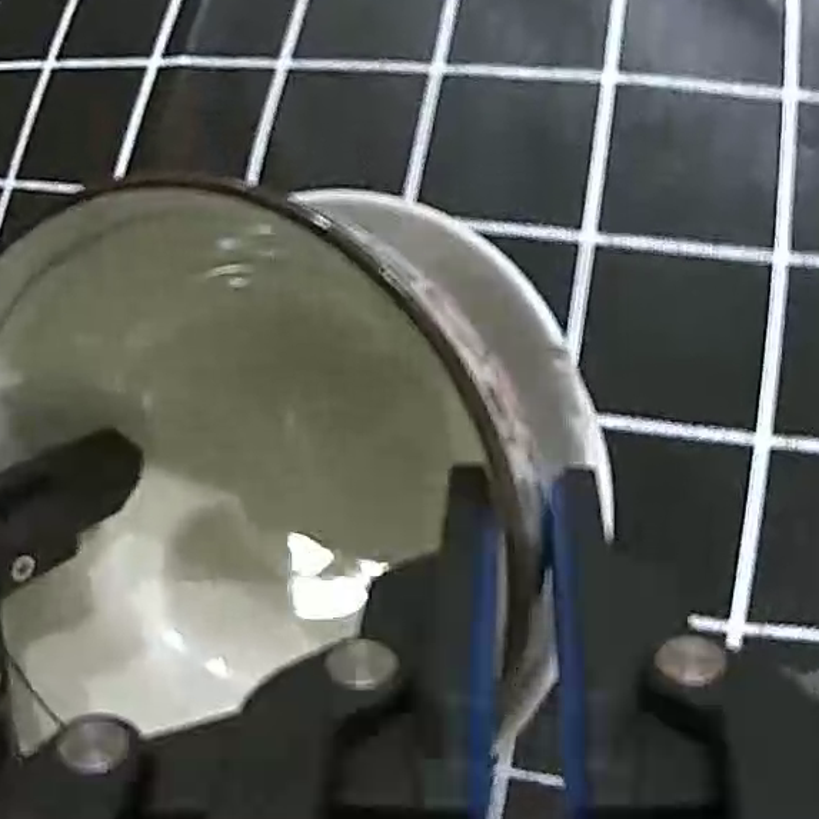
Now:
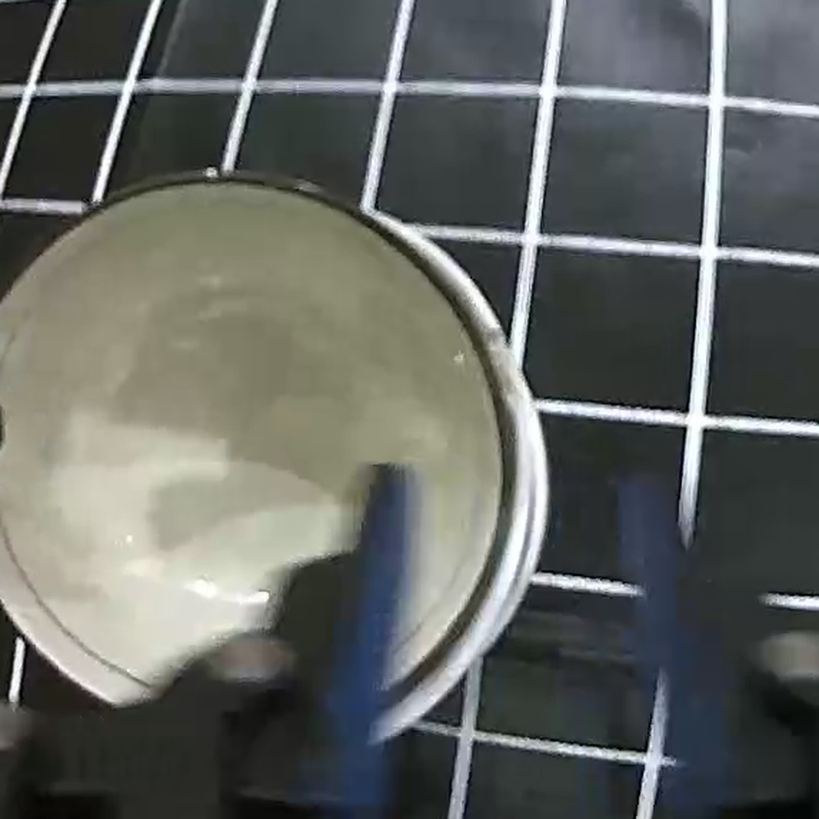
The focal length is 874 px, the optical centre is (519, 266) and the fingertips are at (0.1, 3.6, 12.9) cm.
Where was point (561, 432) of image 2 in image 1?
[623, 450]
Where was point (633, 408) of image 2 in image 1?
[697, 424]
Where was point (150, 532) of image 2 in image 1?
[158, 553]
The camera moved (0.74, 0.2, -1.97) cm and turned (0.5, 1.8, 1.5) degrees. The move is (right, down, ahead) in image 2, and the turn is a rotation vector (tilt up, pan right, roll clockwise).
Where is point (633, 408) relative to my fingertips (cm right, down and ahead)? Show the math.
Same point in image 1: (697, 424)
Lens distortion: too large to triangulate
Estimated depth ≈ 23.0 cm
Right of the camera = (x - centre x) × depth / focal length = (633 - 519) × 23.0 / 874 = 3.0 cm
Down from the camera = (y - centre y) × depth / focal length = (408 - 266) × 23.0 / 874 = 3.7 cm
Offset = (right, down, depth) - fingertips = (3.0, 3.7, 23.0) - (0.1, 3.6, 12.9) = (2.9, 0.1, 10.1) cm
Between the fingers? no
